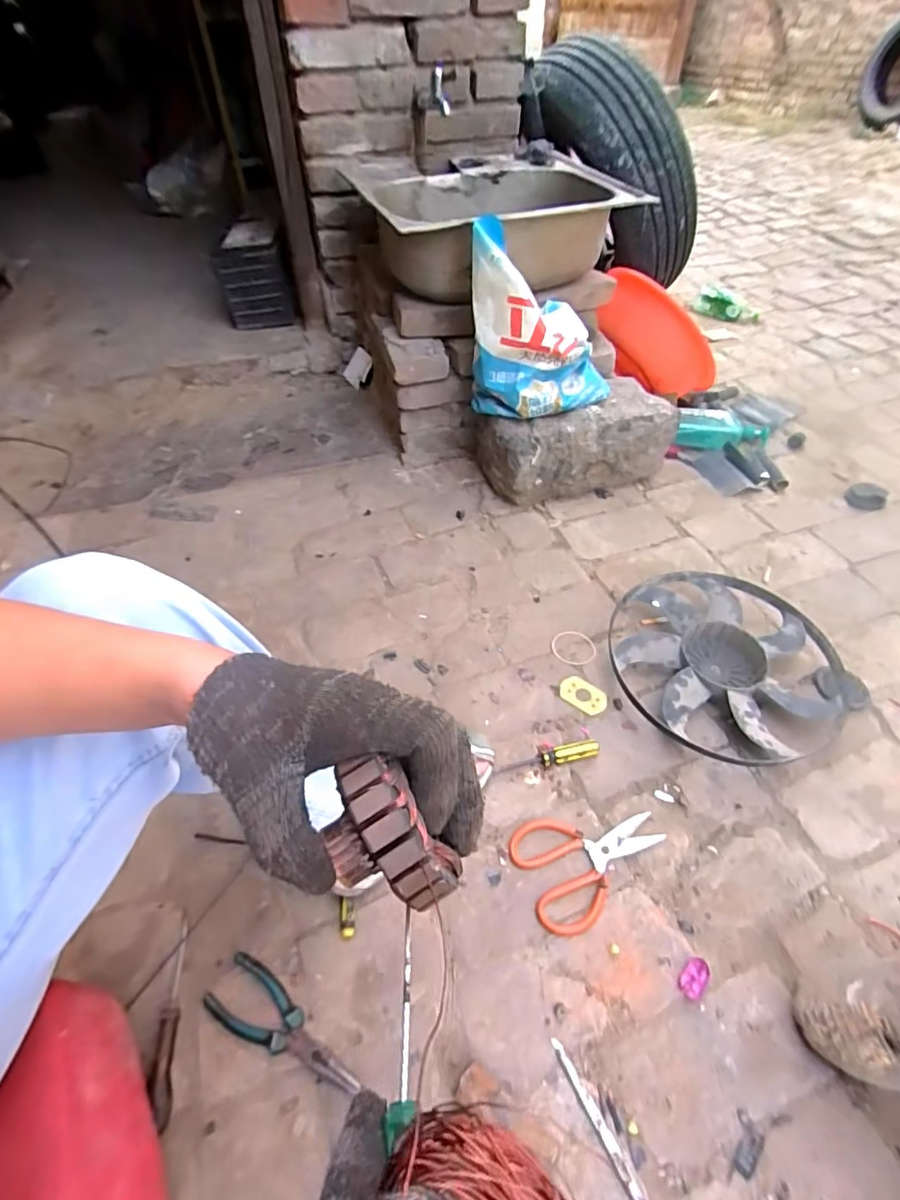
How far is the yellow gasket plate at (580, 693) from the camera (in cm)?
85.7
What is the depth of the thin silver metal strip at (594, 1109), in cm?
54.3
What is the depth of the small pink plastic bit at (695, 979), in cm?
62.0
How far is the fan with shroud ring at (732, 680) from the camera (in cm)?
87.2
